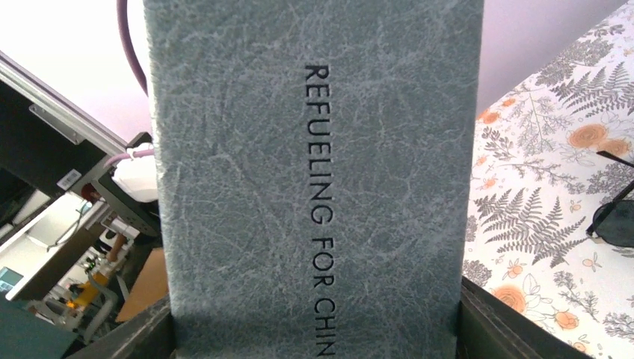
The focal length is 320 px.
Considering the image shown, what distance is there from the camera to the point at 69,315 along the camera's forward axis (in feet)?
8.288

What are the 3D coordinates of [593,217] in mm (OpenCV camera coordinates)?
(305, 39, 352)

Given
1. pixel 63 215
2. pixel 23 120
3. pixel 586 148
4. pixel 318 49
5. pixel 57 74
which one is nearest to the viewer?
pixel 318 49

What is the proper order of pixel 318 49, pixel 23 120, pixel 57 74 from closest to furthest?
pixel 318 49 < pixel 57 74 < pixel 23 120

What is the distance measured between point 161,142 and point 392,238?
2.02 inches

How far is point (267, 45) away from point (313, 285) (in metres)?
0.050

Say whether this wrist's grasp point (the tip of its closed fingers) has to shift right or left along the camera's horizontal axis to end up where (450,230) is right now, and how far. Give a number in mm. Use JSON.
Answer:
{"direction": "right", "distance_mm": 27}

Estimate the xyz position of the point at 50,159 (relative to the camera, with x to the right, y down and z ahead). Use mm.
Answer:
(-594, -50, 704)

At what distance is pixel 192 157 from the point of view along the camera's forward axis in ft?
0.209

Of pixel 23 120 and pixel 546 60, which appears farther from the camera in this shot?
pixel 23 120

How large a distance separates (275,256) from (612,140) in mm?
499

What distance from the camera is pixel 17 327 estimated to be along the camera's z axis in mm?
622

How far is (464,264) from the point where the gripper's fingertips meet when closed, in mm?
397

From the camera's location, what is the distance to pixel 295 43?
0.061 meters

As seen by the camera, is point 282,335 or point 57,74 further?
point 57,74

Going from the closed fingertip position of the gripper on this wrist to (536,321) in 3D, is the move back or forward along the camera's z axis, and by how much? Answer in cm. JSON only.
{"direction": "forward", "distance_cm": 23.3}

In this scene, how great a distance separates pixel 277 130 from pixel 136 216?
0.433 m

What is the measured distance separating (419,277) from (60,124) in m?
0.884

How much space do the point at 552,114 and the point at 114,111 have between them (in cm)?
79.4

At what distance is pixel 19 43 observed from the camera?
57.9 centimetres

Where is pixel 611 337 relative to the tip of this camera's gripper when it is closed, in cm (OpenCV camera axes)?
(25.7, 10.3, 18.6)

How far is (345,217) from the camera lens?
67 mm

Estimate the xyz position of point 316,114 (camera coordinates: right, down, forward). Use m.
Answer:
(0.000, -0.013, 0.063)

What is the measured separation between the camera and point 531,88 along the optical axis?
55.7cm

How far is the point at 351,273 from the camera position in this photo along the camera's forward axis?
0.069 metres

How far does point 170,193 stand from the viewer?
0.065m

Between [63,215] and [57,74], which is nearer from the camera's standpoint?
[57,74]
